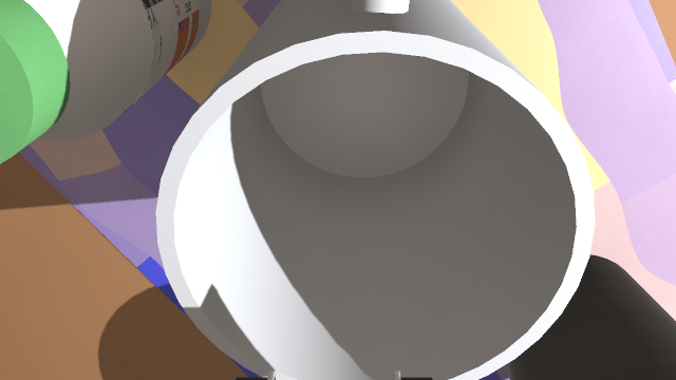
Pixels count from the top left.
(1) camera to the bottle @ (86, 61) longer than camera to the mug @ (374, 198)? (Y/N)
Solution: N
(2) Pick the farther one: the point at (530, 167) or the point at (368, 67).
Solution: point at (368, 67)
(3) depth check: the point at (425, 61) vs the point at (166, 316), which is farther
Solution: point at (166, 316)
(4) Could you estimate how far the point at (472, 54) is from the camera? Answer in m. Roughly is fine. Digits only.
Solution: 0.08
